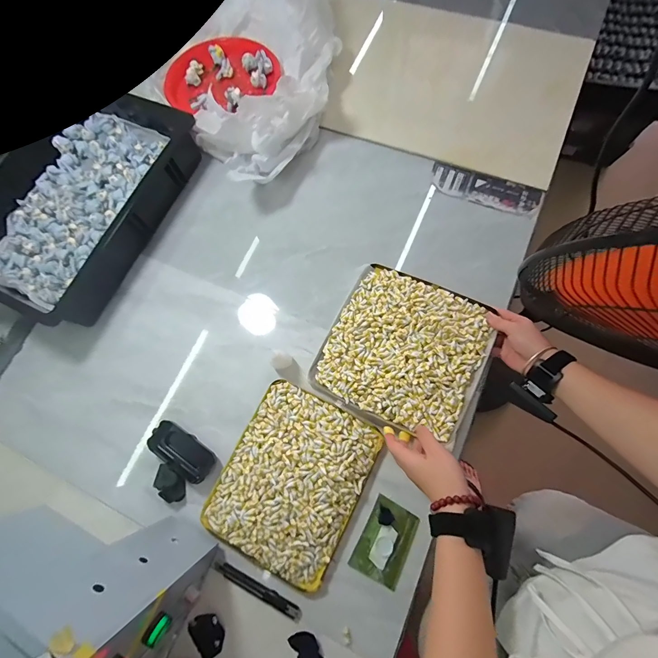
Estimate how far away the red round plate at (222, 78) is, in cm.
69.7
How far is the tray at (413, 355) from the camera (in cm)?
52.3
